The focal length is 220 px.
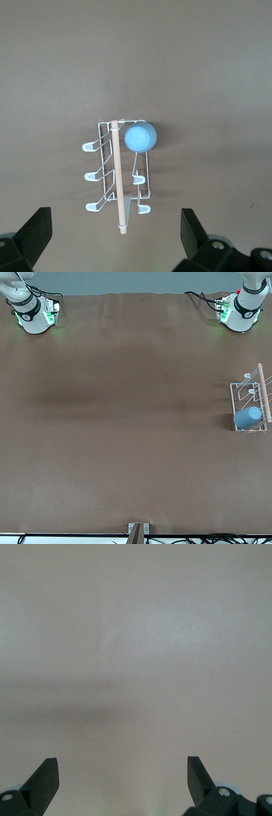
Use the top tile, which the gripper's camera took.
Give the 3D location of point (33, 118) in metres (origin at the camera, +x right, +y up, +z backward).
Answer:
(-0.299, 0.050, -0.628)

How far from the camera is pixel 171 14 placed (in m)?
0.579

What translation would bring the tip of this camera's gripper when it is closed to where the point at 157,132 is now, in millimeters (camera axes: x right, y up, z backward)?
(74, 73, -460)

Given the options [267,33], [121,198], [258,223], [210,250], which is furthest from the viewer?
[258,223]

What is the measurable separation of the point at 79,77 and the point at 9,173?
0.363 meters

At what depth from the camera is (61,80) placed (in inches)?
24.05

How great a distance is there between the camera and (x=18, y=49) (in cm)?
60.3

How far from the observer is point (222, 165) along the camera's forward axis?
24.78 inches

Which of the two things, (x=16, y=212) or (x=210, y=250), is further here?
(x=16, y=212)

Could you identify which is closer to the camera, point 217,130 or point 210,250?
point 210,250

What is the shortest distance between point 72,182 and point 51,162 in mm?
85

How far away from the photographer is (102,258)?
26.85 inches

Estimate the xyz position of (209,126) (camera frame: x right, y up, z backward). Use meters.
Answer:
(0.204, 0.026, -0.616)

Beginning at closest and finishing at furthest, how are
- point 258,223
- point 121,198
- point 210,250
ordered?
point 210,250 → point 121,198 → point 258,223

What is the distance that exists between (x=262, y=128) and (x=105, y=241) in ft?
1.860

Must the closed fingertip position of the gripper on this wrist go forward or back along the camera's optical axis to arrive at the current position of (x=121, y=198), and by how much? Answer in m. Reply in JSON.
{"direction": "forward", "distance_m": 0.305}

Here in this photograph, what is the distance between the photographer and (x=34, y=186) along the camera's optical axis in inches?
25.82

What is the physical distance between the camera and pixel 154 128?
621mm

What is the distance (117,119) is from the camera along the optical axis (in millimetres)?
621

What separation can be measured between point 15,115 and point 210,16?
0.603 metres

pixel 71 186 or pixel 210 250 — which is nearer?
pixel 210 250

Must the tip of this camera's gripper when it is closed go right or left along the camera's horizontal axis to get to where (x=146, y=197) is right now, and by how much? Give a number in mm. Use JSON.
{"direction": "right", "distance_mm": 44}

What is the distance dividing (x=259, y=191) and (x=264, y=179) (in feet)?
0.116

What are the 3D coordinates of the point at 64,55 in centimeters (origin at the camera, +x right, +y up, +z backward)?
(-19.8, 22.3, -60.2)

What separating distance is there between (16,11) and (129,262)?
80.4cm

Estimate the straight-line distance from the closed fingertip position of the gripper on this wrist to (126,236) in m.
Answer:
0.563

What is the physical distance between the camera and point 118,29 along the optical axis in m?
0.588
